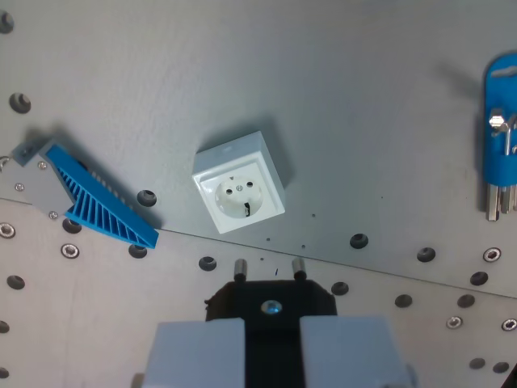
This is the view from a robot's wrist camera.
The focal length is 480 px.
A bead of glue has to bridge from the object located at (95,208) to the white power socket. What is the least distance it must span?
6.7 cm

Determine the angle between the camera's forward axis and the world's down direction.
27 degrees

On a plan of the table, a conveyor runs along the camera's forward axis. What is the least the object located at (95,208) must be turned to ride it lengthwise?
44 degrees

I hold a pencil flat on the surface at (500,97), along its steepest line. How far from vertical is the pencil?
57 degrees

